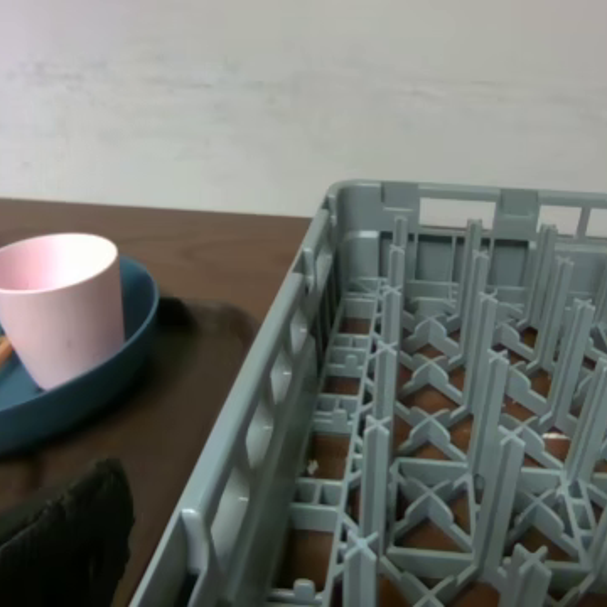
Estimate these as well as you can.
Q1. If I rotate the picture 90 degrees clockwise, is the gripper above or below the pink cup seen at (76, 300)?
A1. below

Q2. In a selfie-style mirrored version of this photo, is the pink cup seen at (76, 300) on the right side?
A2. yes

